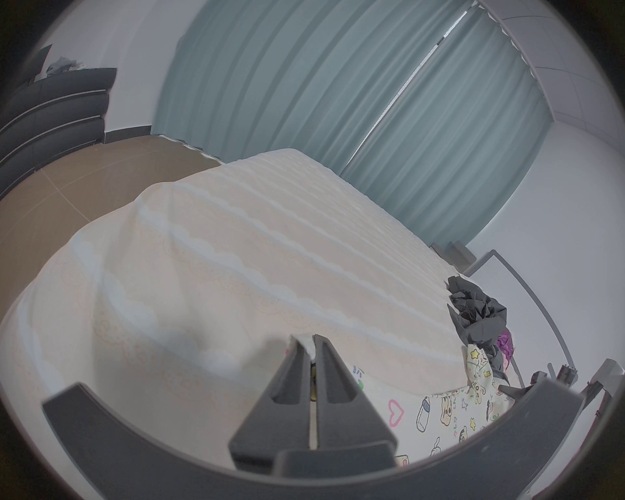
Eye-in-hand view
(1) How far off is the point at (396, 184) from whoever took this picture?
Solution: 118.0 cm.
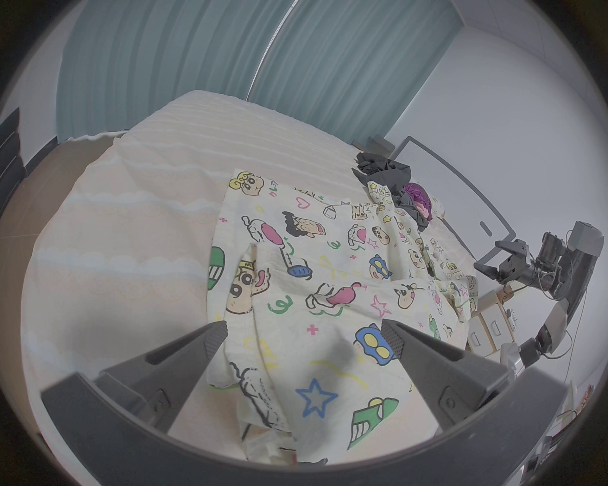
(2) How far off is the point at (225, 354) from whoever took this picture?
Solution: 8.0 cm.
